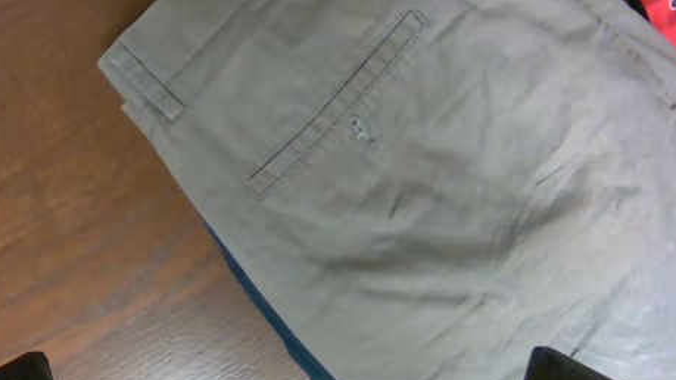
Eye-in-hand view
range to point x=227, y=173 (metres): 0.265
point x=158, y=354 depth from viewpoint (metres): 0.282
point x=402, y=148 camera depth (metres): 0.288
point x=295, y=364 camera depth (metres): 0.302
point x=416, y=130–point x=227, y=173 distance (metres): 0.112
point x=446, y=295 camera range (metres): 0.293
